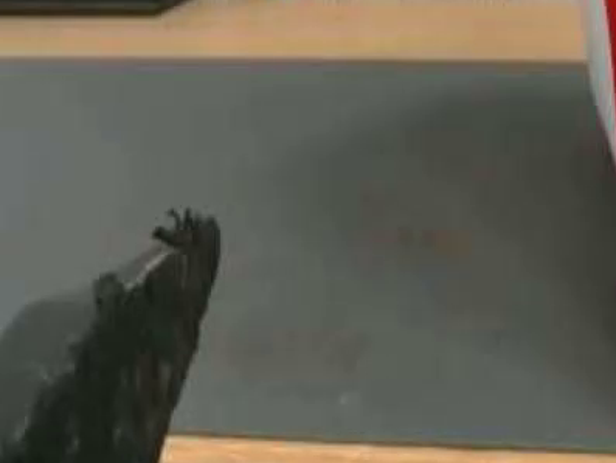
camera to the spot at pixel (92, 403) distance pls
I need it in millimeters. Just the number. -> 100
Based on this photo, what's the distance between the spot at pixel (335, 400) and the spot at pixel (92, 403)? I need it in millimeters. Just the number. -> 191
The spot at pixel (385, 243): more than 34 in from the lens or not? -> No
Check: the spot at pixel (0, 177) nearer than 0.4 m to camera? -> No
